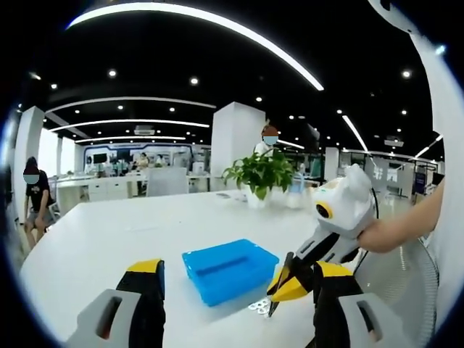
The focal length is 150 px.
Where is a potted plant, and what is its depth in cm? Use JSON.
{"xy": [258, 172], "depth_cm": 75.1}
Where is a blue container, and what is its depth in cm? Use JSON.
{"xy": [225, 271], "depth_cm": 31.1}
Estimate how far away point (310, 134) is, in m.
1.878
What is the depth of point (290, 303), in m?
0.213
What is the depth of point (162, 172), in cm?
151.4
